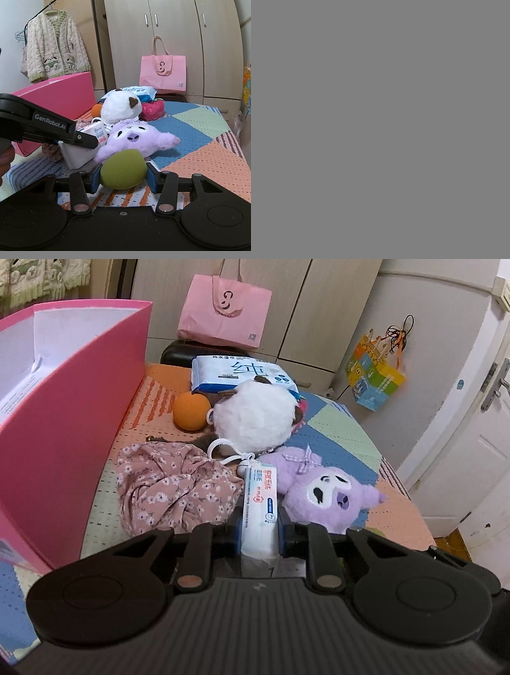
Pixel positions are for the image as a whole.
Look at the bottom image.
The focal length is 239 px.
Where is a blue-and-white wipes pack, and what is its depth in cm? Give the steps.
Pixel: (239, 374)
Edge pixels: (191, 372), (293, 380)
Size in the image = √((293 − 191)² + (380 − 372)²) = 102 px
Physical size ≈ 11.7 cm
Distance from the camera = focal length × physical size / size in the image = 239 × 11.7 / 102 = 27.4 cm
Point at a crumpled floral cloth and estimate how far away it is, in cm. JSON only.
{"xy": [171, 489], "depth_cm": 13.8}
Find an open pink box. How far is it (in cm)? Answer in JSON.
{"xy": [63, 403], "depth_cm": 9.2}
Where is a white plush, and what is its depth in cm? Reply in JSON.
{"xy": [255, 415], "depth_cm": 20.3}
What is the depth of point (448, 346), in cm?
52.5
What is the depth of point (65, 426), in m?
0.100
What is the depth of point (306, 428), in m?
0.324
